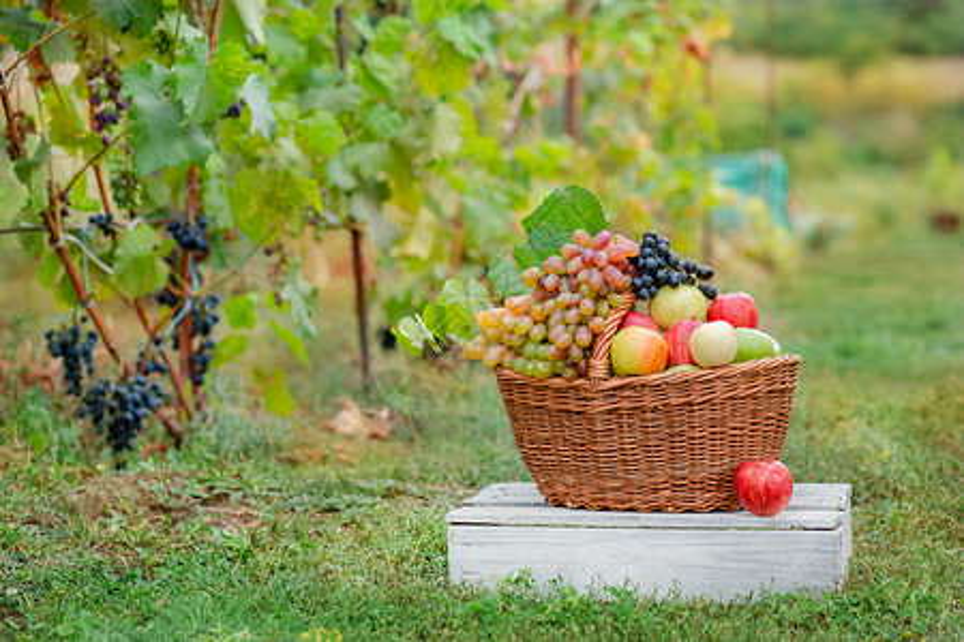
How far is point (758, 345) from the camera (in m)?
2.736
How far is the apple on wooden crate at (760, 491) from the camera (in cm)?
262.3
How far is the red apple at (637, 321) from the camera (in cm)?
276.9
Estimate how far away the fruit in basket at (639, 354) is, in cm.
268.4
